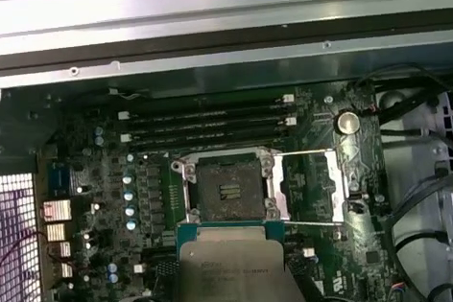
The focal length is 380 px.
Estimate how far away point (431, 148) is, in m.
0.36
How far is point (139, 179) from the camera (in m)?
0.35
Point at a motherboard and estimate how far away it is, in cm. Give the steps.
Pixel: (140, 166)
Opposite edges: (43, 211), (387, 199)
Apparent size = √((387 - 43)² + (211 - 199)²) = 344 px
Actual size ≈ 30.3 cm
Depth = focal length · actual size / apparent size = 380 · 30.3 / 344 = 33.5 cm
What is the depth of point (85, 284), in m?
0.34
